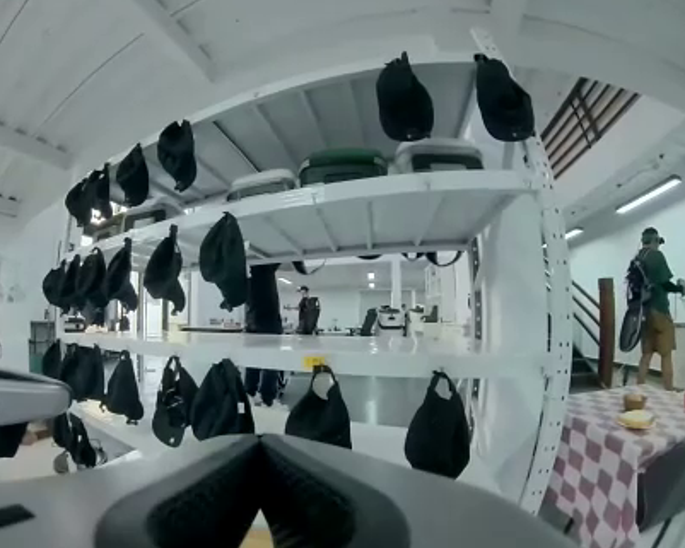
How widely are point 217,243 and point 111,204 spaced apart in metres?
0.864

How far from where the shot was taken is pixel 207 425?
0.525 metres

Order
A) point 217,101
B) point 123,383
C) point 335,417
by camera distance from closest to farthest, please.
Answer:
point 335,417, point 123,383, point 217,101

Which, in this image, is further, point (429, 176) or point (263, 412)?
point (263, 412)

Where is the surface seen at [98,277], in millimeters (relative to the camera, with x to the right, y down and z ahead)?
(-953, -20, 731)

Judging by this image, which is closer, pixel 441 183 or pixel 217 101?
pixel 441 183

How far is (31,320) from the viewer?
6.394 ft

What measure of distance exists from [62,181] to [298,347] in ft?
11.384

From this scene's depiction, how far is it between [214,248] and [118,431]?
0.815 meters

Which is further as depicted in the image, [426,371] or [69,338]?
[69,338]

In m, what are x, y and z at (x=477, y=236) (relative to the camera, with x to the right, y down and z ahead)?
(0.587, -0.169, 1.131)

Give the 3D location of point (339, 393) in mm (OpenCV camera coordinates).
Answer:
(1, 265, 544)

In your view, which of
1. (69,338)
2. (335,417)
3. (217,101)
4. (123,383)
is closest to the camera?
(335,417)

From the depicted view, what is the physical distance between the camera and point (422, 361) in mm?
551

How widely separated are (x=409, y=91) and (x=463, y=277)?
3636 mm

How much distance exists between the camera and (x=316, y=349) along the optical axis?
640 mm

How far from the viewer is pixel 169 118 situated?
1.566 metres

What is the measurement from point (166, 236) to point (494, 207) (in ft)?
3.296

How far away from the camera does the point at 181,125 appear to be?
738mm

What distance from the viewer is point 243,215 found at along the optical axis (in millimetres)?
688

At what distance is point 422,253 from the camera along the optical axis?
1209 mm

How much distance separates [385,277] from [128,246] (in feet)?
17.769

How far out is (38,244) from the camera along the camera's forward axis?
2.228 metres
